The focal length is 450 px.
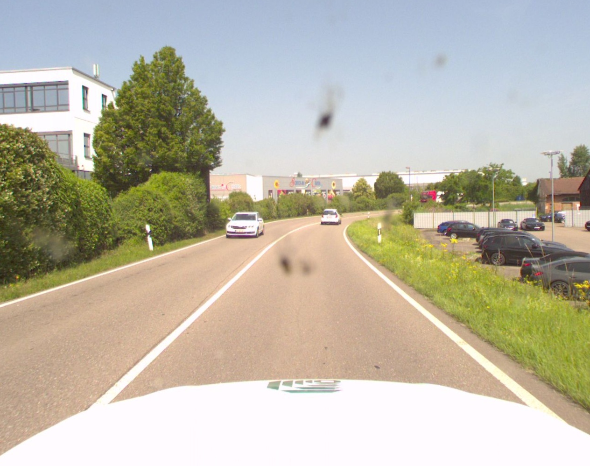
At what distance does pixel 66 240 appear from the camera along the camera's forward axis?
483 inches

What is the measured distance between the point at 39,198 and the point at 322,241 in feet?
46.9

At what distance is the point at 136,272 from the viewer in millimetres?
11779

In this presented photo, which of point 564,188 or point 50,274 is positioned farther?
point 564,188

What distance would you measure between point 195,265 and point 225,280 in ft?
10.4

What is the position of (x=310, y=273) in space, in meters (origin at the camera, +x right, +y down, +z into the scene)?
(0.37, 0.98, 11.31)

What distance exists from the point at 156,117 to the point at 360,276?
63.0ft

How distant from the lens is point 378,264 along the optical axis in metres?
12.7

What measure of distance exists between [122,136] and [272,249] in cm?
1302

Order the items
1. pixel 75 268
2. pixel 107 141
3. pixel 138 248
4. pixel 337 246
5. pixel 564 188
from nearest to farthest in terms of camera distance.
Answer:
1. pixel 75 268
2. pixel 138 248
3. pixel 337 246
4. pixel 107 141
5. pixel 564 188

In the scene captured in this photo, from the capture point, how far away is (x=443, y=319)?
250 inches

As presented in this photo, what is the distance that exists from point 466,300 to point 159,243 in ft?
49.5

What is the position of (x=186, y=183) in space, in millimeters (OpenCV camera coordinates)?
(-5630, -2546, 23228)

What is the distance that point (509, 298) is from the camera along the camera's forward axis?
6.61 m

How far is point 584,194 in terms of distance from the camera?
6651cm

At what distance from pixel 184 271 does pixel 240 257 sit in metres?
3.65

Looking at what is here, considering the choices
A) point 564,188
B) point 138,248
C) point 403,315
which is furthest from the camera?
point 564,188

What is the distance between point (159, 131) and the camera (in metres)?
24.8

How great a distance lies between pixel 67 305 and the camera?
25.5 feet

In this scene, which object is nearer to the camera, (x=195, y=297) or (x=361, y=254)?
(x=195, y=297)

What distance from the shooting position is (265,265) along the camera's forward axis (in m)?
12.9

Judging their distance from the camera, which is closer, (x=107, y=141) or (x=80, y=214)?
(x=80, y=214)

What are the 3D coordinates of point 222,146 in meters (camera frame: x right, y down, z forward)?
(-4.56, -5.29, 27.89)
